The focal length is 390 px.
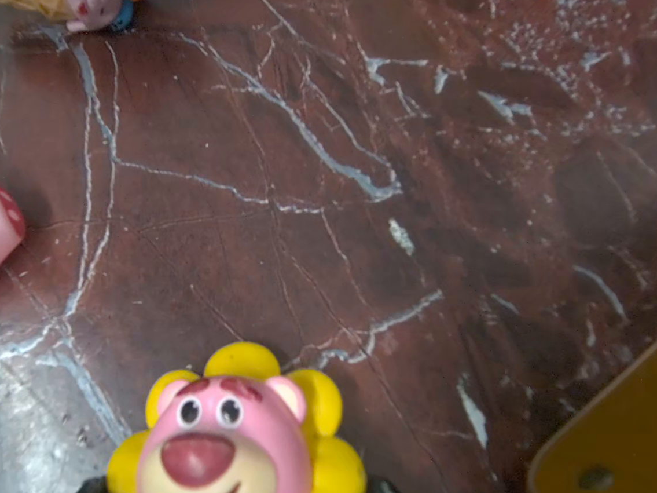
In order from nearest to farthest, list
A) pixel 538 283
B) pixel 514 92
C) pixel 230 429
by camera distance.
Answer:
pixel 230 429 < pixel 538 283 < pixel 514 92

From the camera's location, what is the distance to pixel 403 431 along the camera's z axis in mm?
108

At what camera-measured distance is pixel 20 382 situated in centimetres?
9.1

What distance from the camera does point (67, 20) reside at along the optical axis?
0.12 metres

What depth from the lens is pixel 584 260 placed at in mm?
135

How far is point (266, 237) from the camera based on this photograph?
0.390 ft

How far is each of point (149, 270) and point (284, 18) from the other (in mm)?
99

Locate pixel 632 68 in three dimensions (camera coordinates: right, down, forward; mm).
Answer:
(97, -54, 163)

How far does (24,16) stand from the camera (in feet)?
0.42

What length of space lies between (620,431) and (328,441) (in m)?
0.07

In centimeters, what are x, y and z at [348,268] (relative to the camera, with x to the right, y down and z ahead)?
(0.5, 0.6, 12.1)

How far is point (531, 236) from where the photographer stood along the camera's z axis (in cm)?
13.5

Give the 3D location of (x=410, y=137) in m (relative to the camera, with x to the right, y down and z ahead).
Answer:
(0.024, -0.032, 0.139)

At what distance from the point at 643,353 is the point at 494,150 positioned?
0.07m

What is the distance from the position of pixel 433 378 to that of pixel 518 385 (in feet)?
0.07

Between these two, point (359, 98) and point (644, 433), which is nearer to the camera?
point (644, 433)

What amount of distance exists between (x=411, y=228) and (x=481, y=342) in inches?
1.40

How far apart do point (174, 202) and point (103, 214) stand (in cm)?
2.3

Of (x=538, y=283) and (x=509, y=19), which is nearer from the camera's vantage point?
(x=538, y=283)

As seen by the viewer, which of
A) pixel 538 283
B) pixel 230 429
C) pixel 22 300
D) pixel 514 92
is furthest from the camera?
pixel 514 92

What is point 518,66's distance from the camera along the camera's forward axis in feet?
0.51

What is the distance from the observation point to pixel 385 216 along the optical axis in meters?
0.13
